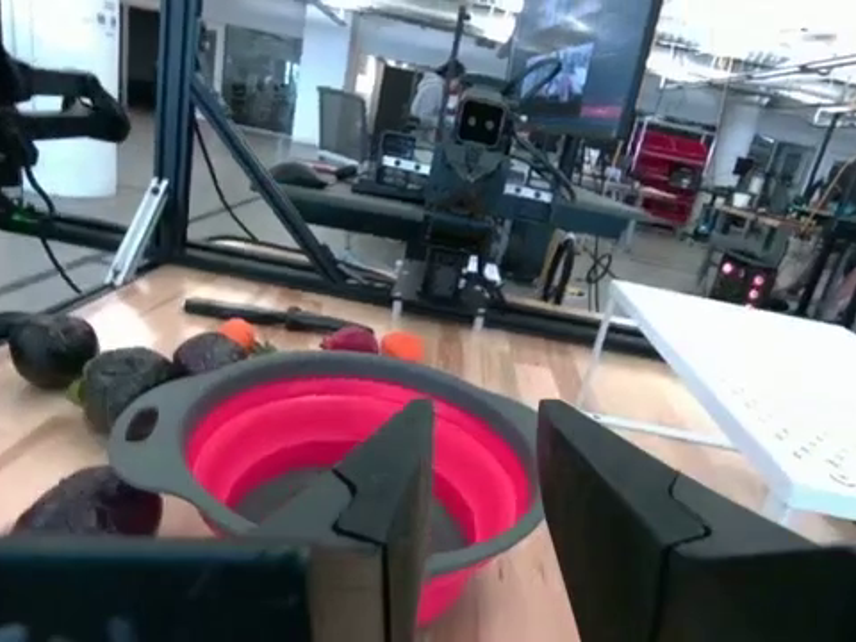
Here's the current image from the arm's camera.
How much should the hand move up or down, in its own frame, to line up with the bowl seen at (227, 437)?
Down by 11.7 centimeters.
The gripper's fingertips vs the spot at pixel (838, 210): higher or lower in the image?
Lower.
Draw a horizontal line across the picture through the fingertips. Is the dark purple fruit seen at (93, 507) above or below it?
Below.
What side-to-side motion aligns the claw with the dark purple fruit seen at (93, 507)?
Left by 16.1 centimeters.
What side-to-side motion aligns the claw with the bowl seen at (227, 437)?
Left by 12.6 centimeters.
